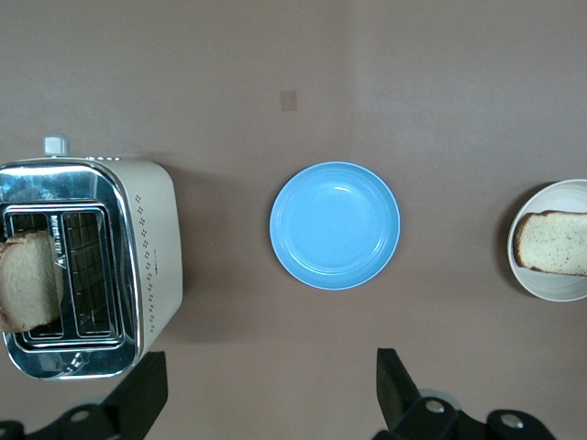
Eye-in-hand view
If I put my fingers on the right side of the slice near <551, 237>, from the camera's view, are they between the slice near <551, 237> and the toaster near <106, 210>? -> No
With equal real widths, which would appear narrower in the image: the toaster near <106, 210> or the slice near <551, 237>? -> The slice
Would it be false to say the slice near <551, 237> is to the right of the toaster near <106, 210> from the camera's view? -> No
